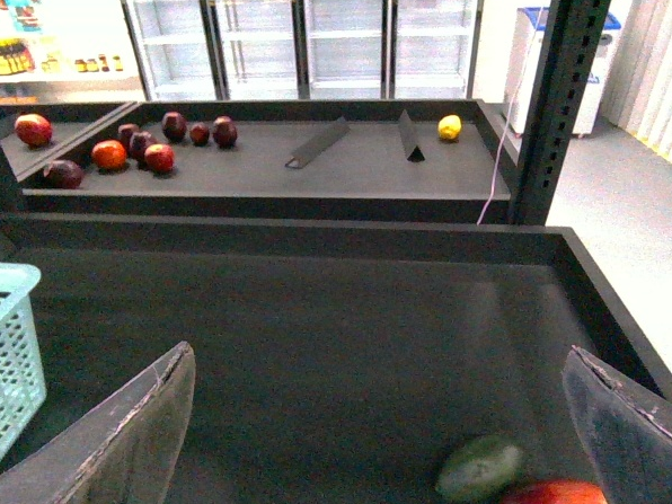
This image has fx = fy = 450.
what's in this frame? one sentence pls A gripper's two jaws reach over a mostly empty dark display bin with a green item and a red item near the bottom right, with more produce-like items on a shelf behind and empty glass-door cabinets at the back.
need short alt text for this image Gripper over a nearly empty produce display
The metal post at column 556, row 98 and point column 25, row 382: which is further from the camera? Farther: the metal post at column 556, row 98
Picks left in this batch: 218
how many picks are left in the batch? There are 218 picks left in the batch.
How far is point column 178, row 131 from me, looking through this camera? Roughly 142.5 cm.
